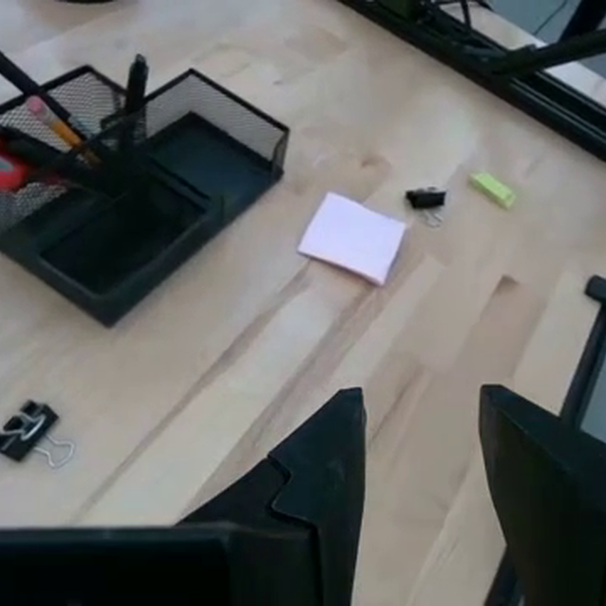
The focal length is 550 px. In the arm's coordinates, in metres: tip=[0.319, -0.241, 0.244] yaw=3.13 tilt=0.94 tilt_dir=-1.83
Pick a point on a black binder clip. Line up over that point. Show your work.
Black binder clip: pixel (24, 430)
Going straight down, the gripper lands at: (249, 558)
Offset right in the picture ≈ -0.134 m
Offset up in the picture ≈ 0.060 m
Picture right, in the arm's axes = (cos(yaw), sin(yaw)) = (cos(3.13), sin(3.13)) = (-1.000, 0.012)
Picture up, in the arm's axes = (-sin(yaw), cos(yaw)) = (-0.012, -1.000)
Move = offset right × picture right + offset up × picture up = -0.134 × (-1.000, 0.012) + 0.060 × (-0.012, -1.000) = (0.133, -0.062) m
Goal = tip + move = (0.319, -0.241) + (0.133, -0.062) = (0.452, -0.303) m
Distance to move = √(0.133² + (-0.062)²) = 0.147 m
Already lined up (within 0.02 m)? 0.147 ≥ 0.02, so no
